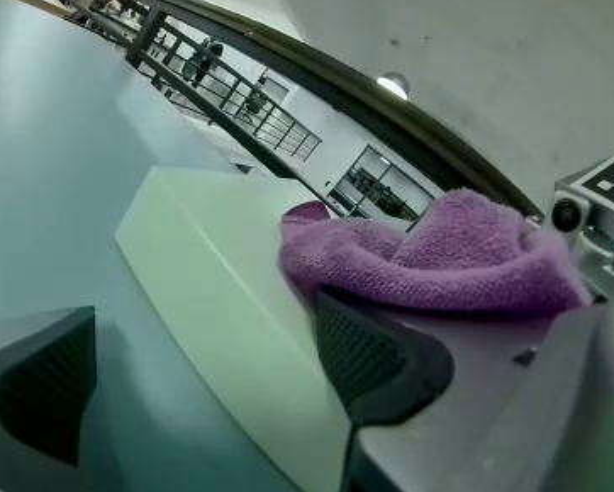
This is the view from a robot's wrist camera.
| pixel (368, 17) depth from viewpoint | 3079 mm |
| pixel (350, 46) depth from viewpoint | 3801 mm |
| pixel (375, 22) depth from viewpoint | 3142 mm |
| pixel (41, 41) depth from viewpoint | 182 mm |
